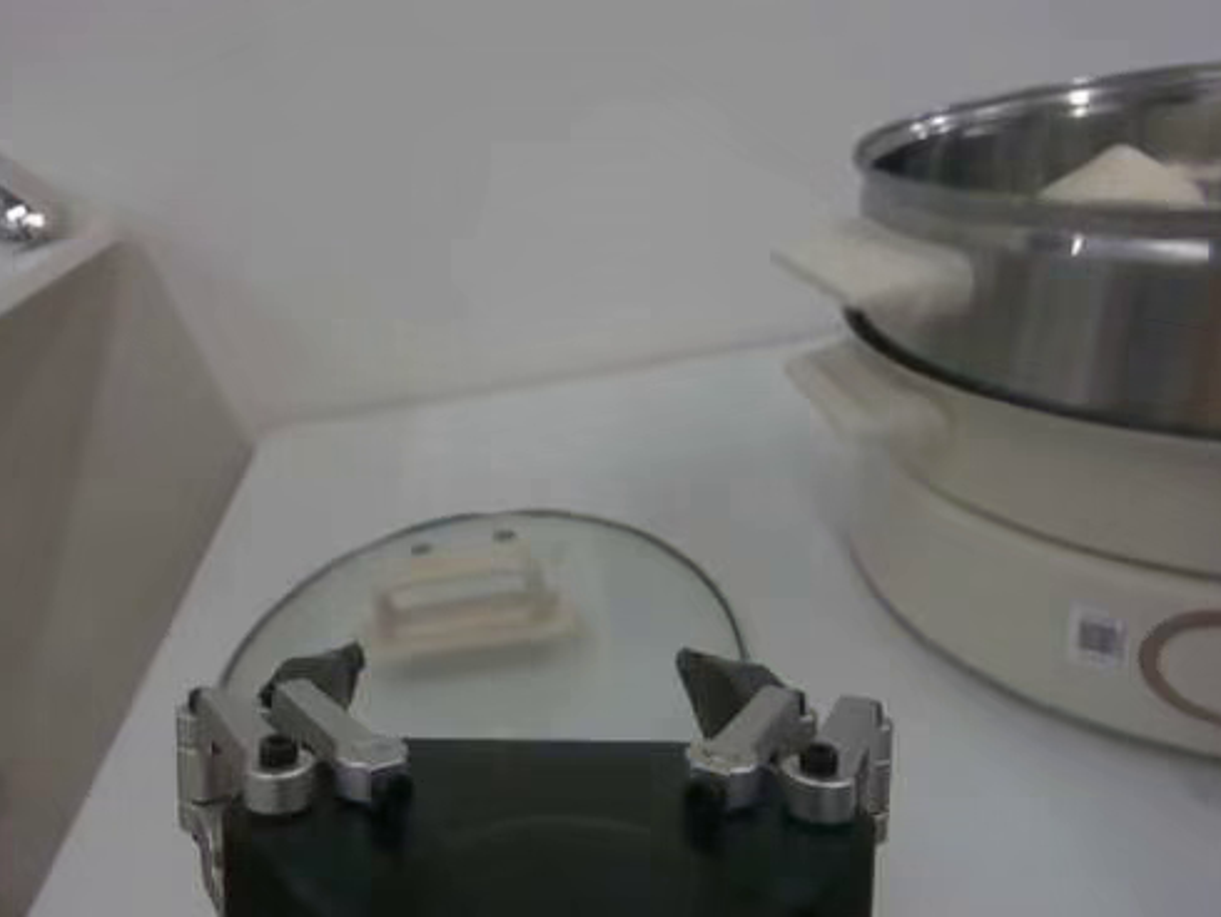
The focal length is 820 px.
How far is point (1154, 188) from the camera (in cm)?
37.0
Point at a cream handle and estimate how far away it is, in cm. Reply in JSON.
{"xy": [893, 275], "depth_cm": 30.3}
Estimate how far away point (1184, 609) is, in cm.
29.1
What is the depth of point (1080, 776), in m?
0.327
